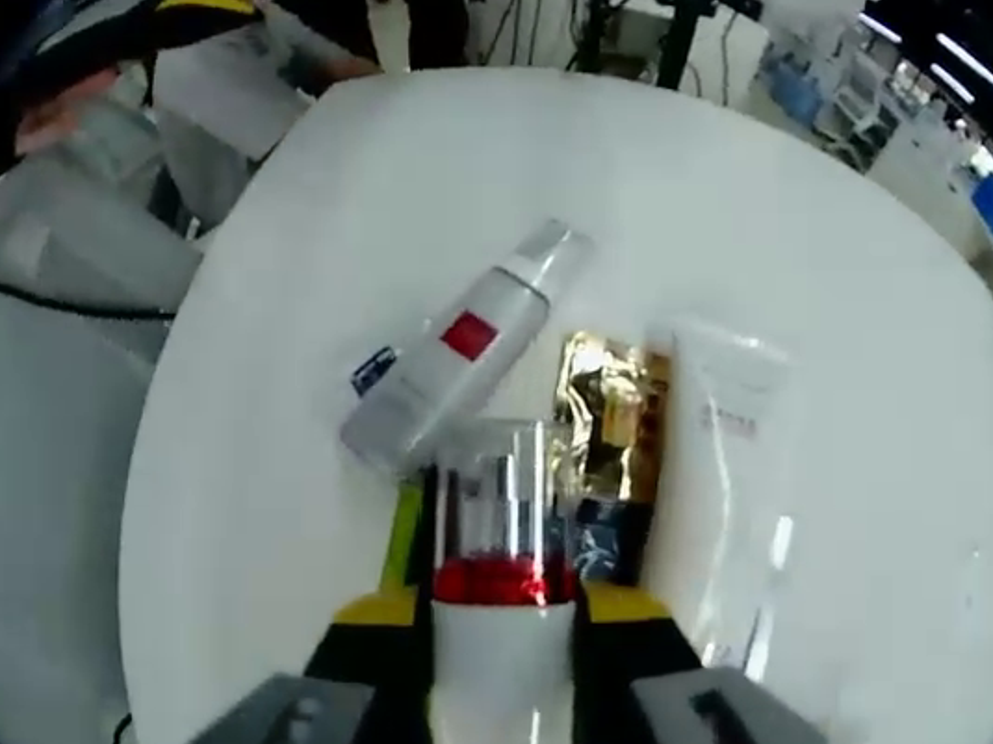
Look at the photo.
Which way, left or right in the camera's view, would the gold foil packet located at column 613, row 386 move if kicked on the side turned away from the white bottle located at column 448, row 373? -> left
Which way would a fan aimed from the white bottle located at column 448, row 373 at the gold foil packet located at column 613, row 386 push the air, right or left as seen by the camera? -> right
